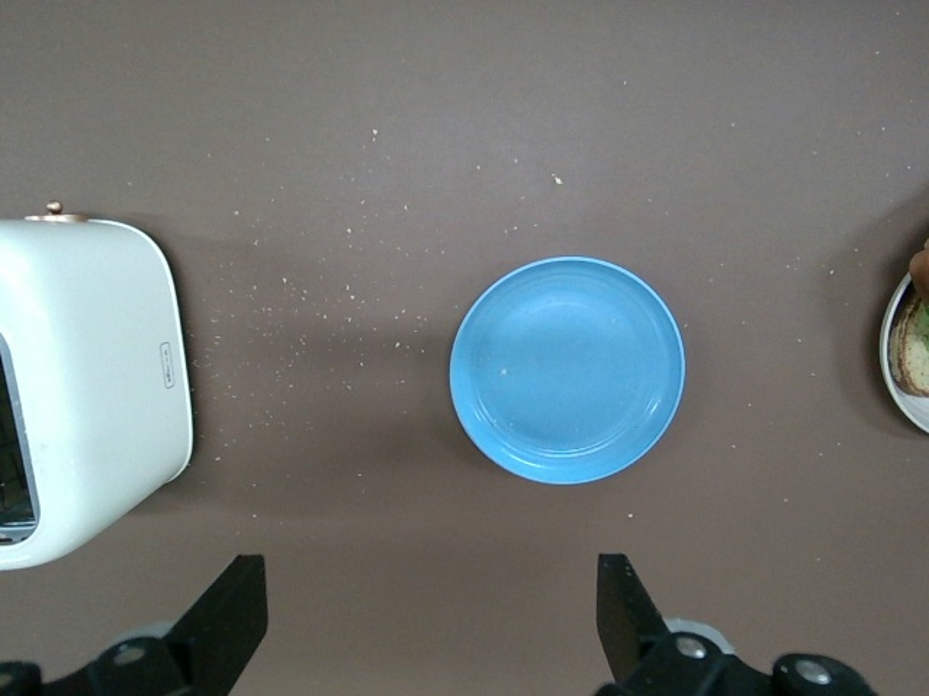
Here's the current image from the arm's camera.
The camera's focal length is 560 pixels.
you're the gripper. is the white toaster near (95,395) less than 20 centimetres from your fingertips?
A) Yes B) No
B) No

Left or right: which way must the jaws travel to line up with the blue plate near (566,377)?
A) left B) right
B) right

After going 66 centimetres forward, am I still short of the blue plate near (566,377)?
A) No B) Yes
A) No

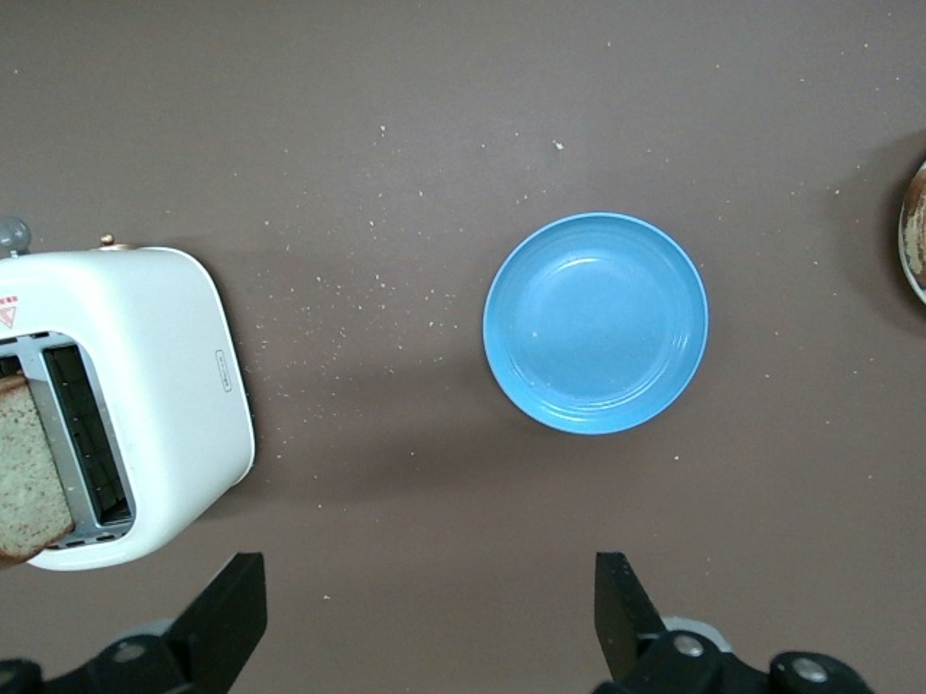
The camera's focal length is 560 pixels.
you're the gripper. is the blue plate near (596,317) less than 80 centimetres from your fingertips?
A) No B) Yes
B) Yes

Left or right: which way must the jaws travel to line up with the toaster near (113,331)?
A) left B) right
A) left

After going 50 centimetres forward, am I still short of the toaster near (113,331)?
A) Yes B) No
B) No

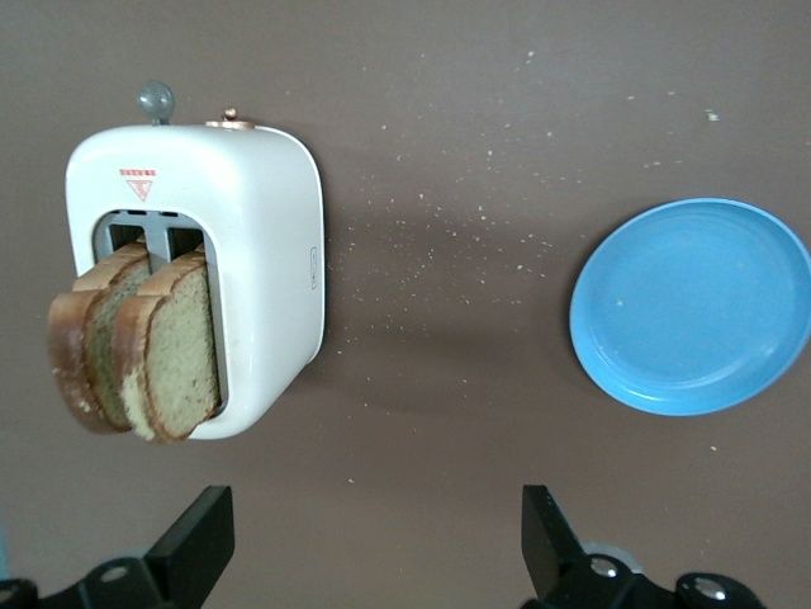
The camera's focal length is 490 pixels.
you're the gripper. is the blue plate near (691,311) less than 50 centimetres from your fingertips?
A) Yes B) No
A) Yes

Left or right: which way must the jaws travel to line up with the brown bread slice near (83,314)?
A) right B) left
B) left

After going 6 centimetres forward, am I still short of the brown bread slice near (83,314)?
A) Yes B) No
A) Yes

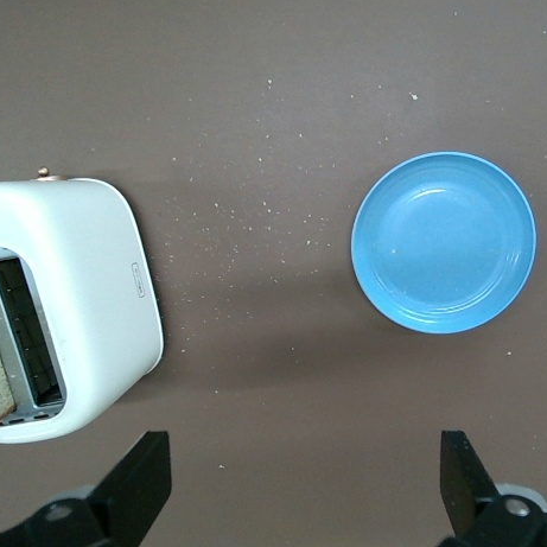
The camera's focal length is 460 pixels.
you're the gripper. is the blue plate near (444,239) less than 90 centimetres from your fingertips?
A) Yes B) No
A) Yes

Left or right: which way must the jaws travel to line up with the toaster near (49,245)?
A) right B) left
B) left

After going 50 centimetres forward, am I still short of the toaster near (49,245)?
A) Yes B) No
B) No

